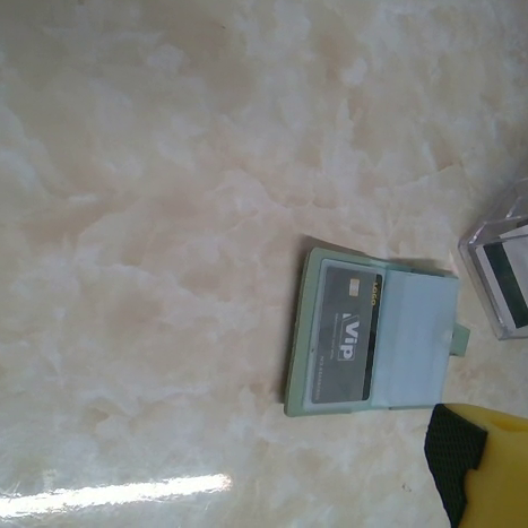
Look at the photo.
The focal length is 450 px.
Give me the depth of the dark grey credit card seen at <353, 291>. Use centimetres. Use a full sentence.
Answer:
Looking through the camera, the dark grey credit card seen at <353, 291> is about 28.7 centimetres away.
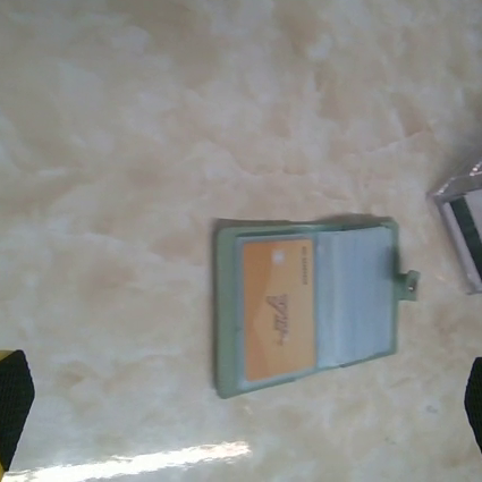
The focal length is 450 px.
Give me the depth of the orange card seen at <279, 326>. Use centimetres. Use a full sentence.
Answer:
Looking through the camera, the orange card seen at <279, 326> is about 28.5 centimetres away.
